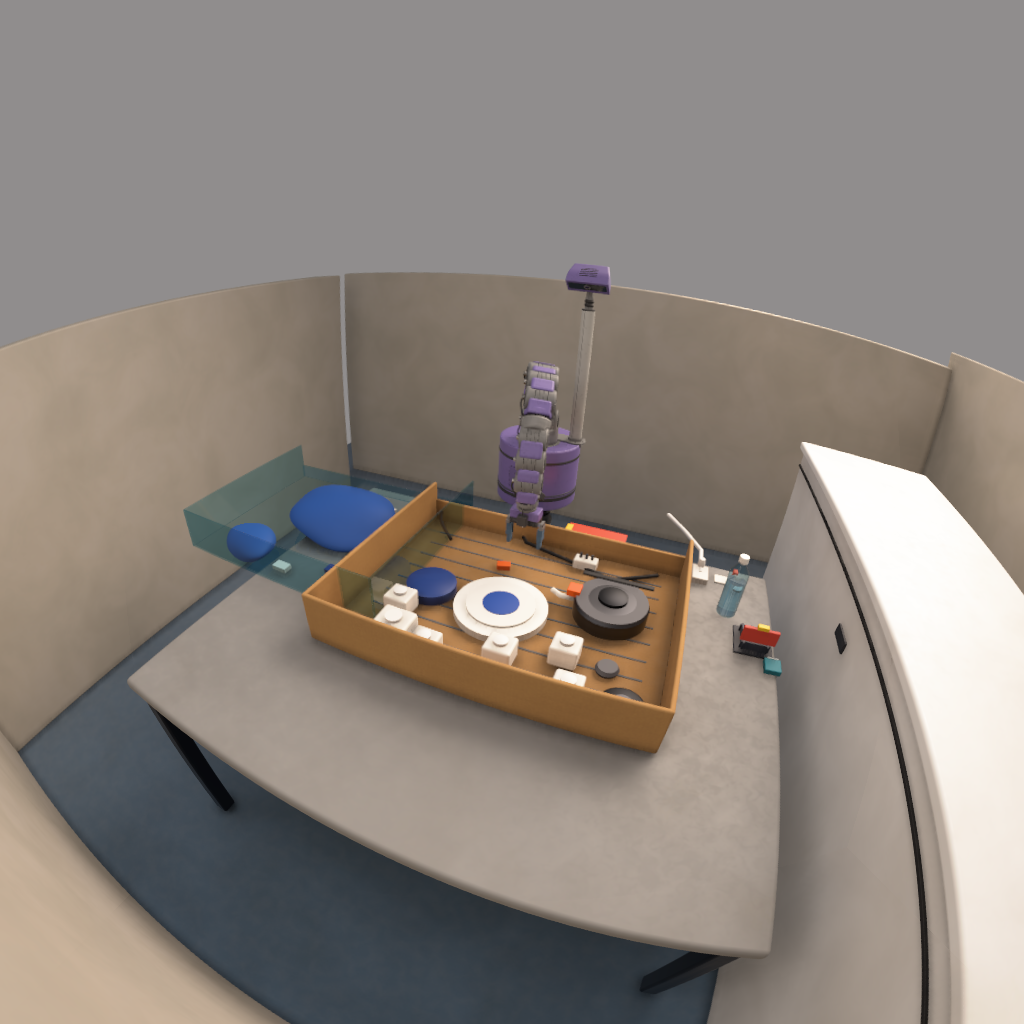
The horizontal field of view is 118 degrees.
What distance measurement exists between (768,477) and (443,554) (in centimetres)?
220.8

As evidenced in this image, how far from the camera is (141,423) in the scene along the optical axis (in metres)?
1.835

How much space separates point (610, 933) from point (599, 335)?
2880mm

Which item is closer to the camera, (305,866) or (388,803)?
(388,803)

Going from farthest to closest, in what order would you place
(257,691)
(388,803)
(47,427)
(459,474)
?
(459,474), (47,427), (257,691), (388,803)

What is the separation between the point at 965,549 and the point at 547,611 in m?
1.482

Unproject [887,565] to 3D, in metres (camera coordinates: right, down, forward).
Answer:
(1.045, 0.149, 1.100)

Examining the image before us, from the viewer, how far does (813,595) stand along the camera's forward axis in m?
1.509

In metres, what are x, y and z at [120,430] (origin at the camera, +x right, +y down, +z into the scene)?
(-1.766, -0.368, 1.730)

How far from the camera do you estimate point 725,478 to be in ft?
9.686

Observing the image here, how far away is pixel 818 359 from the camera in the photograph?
241.8 centimetres

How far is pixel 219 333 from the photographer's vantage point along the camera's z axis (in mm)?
2145

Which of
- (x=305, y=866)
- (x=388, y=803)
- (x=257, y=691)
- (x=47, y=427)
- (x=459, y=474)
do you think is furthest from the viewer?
(x=459, y=474)

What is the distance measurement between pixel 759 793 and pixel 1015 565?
1736mm

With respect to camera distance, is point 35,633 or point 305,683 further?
point 35,633

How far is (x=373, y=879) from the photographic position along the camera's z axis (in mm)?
1269

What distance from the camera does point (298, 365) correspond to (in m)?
2.791

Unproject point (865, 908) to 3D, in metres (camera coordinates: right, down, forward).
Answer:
(0.670, 0.751, 0.550)

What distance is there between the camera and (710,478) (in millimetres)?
2990

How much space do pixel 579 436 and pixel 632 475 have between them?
4.205ft

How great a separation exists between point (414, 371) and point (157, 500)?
1980 millimetres

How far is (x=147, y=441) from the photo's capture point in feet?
6.207

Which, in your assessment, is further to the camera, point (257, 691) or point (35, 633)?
point (35, 633)
